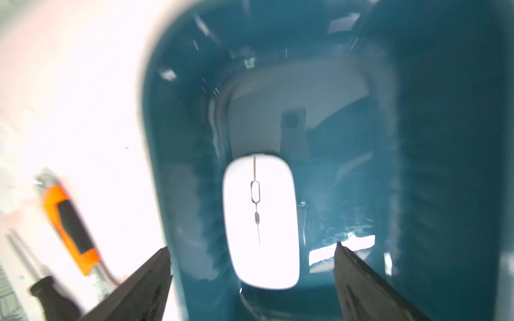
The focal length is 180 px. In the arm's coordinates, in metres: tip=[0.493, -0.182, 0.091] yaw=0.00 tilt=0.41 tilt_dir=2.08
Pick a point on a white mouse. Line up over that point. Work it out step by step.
White mouse: at (261, 222)
Where the gripper would land: (265, 219)
Error right in the picture ≈ -0.003 m
Error up in the picture ≈ -0.003 m
Picture right, in the arm's axes = (cos(yaw), sin(yaw)) = (cos(0.00), sin(0.00)) = (1.000, 0.000)
Picture up, in the arm's axes = (-sin(yaw), cos(yaw)) = (0.000, 1.000)
Move = error right × picture right + error up × picture up = -0.003 × (1.000, 0.000) + (-0.003) × (0.000, 1.000) = (-0.003, -0.003) m
New position = tip + move = (0.493, -0.182) + (-0.003, -0.003) = (0.490, -0.185) m
Distance to move = √((-0.003)² + (-0.003)²) = 0.004 m
Already lined up (within 0.02 m)? 0.004 < 0.02, so yes
